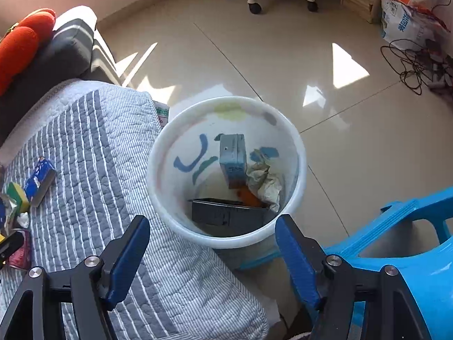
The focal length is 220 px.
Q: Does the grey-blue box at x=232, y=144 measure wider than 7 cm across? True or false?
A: False
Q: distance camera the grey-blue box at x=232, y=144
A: 0.314 m
